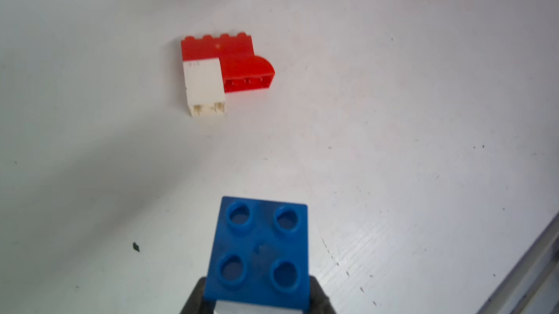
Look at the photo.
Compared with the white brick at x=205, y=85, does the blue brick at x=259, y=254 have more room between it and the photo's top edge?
yes
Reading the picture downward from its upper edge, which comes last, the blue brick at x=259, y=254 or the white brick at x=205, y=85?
the blue brick
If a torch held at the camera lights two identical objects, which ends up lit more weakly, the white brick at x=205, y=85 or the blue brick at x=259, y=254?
the white brick
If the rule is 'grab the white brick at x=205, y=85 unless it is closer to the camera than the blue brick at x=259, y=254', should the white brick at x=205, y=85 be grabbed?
yes
